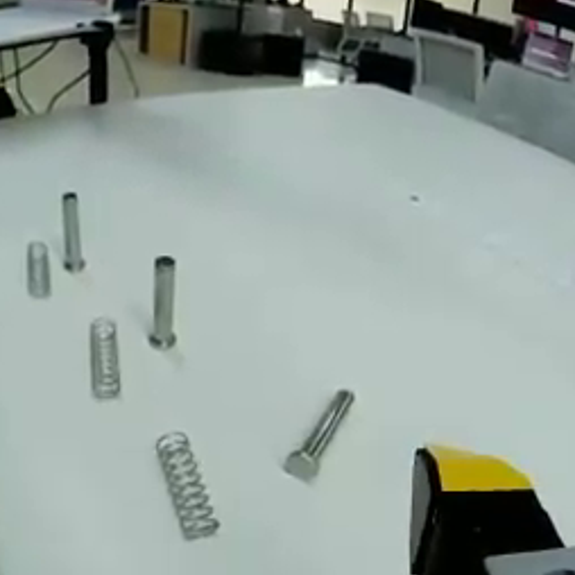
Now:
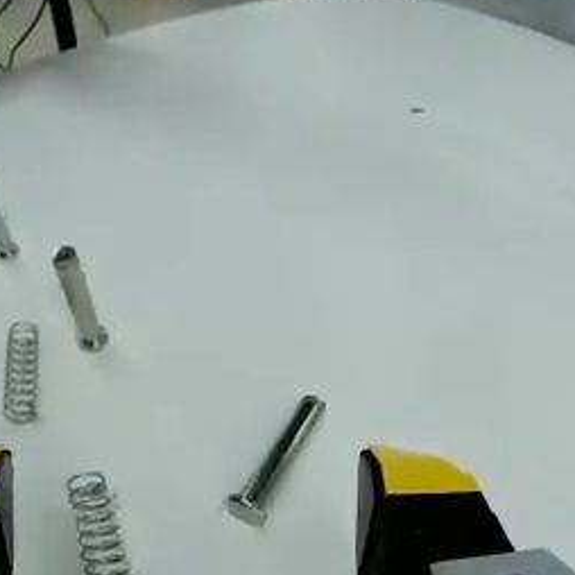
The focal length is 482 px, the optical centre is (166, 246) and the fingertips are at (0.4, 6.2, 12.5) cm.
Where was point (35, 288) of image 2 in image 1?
[103, 296]
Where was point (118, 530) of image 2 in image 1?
[199, 481]
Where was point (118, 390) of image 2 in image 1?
[188, 378]
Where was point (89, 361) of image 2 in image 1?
[159, 355]
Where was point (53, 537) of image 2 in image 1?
[137, 490]
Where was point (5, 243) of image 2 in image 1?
[75, 256]
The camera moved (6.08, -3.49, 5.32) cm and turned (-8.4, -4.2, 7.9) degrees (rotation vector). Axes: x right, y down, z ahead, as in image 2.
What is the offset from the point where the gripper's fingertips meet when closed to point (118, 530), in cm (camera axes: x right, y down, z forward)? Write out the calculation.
Match in image 1: (199, 481)
Lens distortion: too large to triangulate
Estimated depth: about 16.0 cm
Right of the camera: about -1.8 cm
Down from the camera: about 10.8 cm
From the fingertips = (right, down, depth) - fingertips = (-1.8, 10.8, 16.0) - (0.4, 6.2, 12.5) = (-2.2, 4.6, 3.5) cm
Is that point where the fingertips would close? no
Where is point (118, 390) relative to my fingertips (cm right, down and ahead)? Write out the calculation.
Match in image 1: (188, 378)
Lens distortion: small
With the camera's turn undone = (188, 378) rotated by (8.4, 4.2, -7.9) degrees = (235, 299)
Shift in x = 235 - 118 = 117 px
Pixels from centre = 235 - 166 = 69 px
Depth = (focal length * move right - pixels from centre * move ahead) / shift = (482 * 6.08 - 69 * 5.32) / 117 = (2930.56 - 367.08) / 117 = 2563.48 / 117 = 21.9 cm
Right of the camera: about -2.3 cm
Down from the camera: about 6.8 cm
From the fingertips = (right, down, depth) - fingertips = (-2.3, 6.8, 21.9) - (0.4, 6.2, 12.5) = (-2.7, 0.6, 9.4) cm
Is that point where the fingertips would close? no
